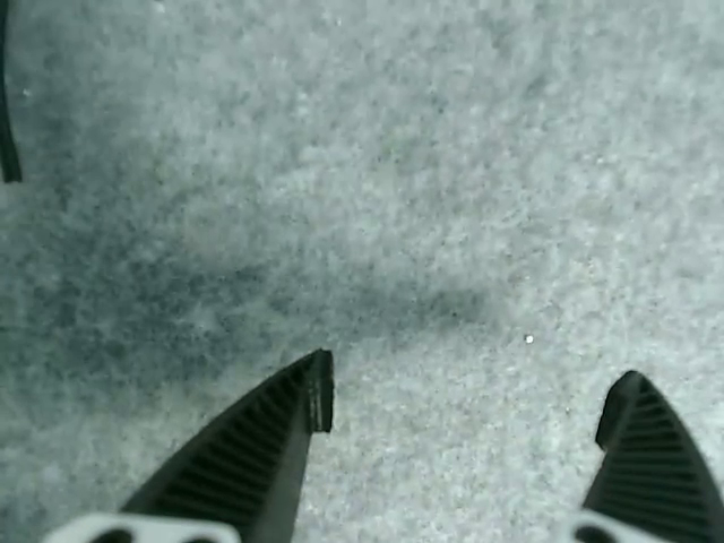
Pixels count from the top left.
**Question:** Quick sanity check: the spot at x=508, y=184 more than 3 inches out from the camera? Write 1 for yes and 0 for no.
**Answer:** 1

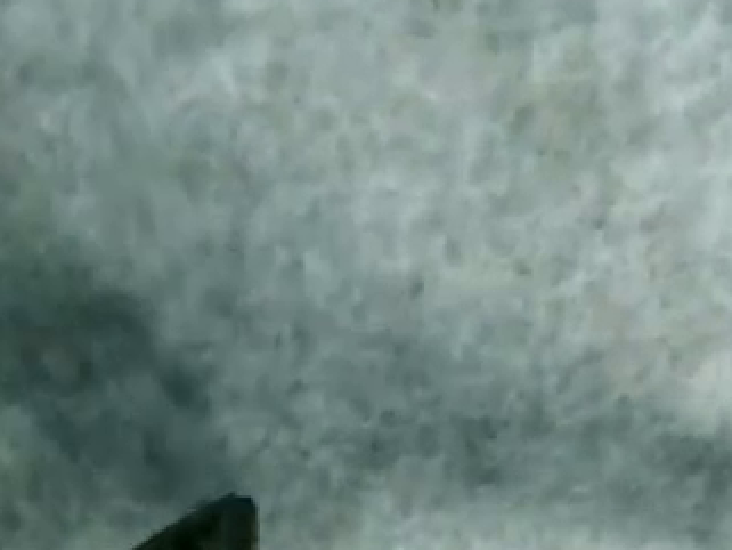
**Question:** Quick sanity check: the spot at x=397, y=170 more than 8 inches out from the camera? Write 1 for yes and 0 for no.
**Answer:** 0

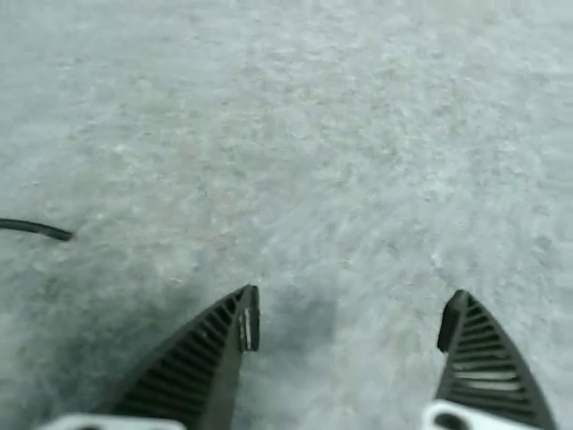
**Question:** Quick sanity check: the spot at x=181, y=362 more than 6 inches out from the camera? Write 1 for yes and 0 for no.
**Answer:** 0

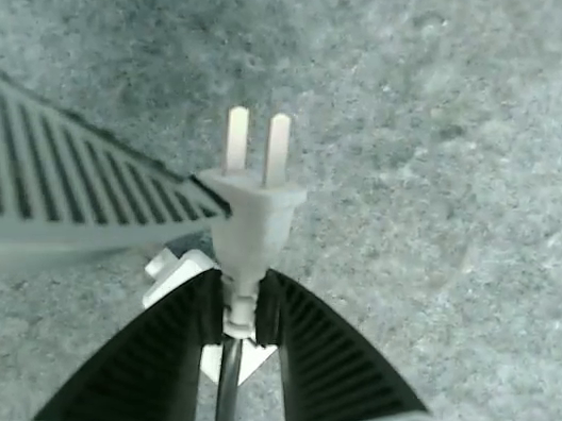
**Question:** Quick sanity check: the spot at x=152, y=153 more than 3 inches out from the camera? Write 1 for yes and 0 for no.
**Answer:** 1

